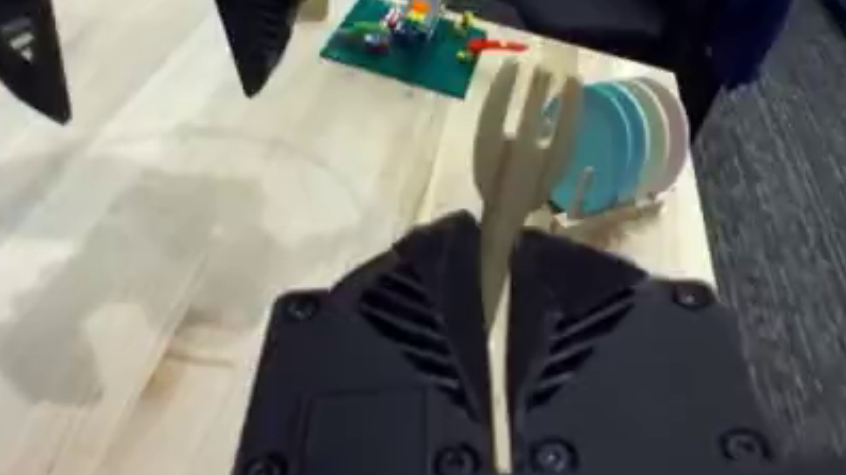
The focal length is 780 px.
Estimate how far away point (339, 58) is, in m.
0.817
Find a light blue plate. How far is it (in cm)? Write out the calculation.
Position in the image: (602, 152)
Edges: (581, 209), (616, 102)
Apparent span = √((616 - 581)² + (209 - 102)²) = 113 px
True span ≈ 9.9 cm
Distance from the camera = focal length · true span / apparent span = 780 · 9.9 / 113 = 68.3 cm
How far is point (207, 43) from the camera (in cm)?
78.0
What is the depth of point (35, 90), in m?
0.344
